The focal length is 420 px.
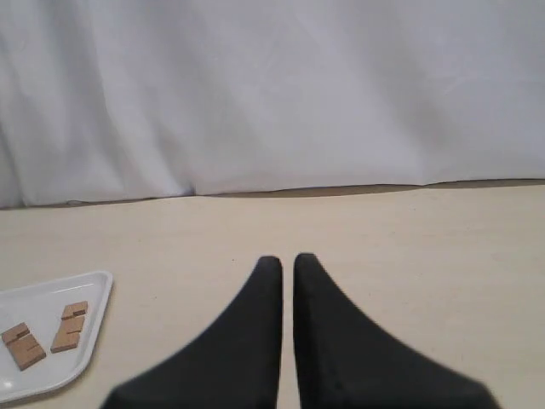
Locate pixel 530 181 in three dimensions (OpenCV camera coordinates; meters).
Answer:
(0.402, -0.011, 0.657)

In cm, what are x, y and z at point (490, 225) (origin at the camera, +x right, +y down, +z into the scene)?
(28.9, 4.9, 55.9)

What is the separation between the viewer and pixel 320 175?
69.2 centimetres

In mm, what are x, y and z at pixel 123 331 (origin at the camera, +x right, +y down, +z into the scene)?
(-161, 157, 462)

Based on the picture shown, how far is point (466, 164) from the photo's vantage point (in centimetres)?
65.3

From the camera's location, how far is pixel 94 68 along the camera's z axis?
67.0 cm

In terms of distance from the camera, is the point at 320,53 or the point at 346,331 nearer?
the point at 346,331

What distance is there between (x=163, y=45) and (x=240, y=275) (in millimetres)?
369

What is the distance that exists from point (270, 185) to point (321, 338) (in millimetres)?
644

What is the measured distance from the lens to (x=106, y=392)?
39.0 cm

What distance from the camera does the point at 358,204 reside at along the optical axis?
2.157 feet

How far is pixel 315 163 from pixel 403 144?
13.9cm

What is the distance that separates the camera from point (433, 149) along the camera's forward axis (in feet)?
2.15

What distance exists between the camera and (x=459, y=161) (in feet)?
2.14

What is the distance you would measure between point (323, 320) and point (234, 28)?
1.962 feet

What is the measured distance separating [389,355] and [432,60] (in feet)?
2.00

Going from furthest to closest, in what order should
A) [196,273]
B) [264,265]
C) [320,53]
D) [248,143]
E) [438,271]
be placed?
[248,143] → [320,53] → [196,273] → [438,271] → [264,265]

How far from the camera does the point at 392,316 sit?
0.43m

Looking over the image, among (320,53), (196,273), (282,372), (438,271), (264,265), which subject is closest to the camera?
(264,265)

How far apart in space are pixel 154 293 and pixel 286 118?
0.33 meters

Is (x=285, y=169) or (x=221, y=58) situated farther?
(x=285, y=169)

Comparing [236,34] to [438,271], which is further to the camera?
[236,34]

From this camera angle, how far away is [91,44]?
2.147ft
